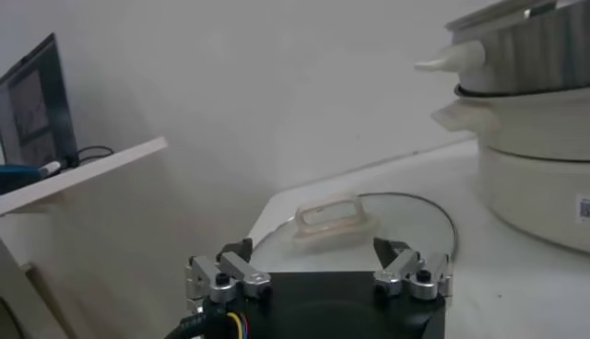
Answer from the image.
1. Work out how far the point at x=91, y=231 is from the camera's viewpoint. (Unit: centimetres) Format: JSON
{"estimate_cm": 89.2}
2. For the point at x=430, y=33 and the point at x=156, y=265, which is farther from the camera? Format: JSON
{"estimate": "point at x=156, y=265"}
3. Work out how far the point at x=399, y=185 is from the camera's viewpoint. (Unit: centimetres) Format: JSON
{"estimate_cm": 52.1}
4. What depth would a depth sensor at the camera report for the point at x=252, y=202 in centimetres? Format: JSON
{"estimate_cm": 75.2}
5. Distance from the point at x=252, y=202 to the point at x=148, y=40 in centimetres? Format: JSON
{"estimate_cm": 43.6}
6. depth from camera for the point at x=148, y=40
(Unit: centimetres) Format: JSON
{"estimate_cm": 66.8}
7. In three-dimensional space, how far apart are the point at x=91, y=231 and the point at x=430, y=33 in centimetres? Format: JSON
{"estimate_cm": 101.8}
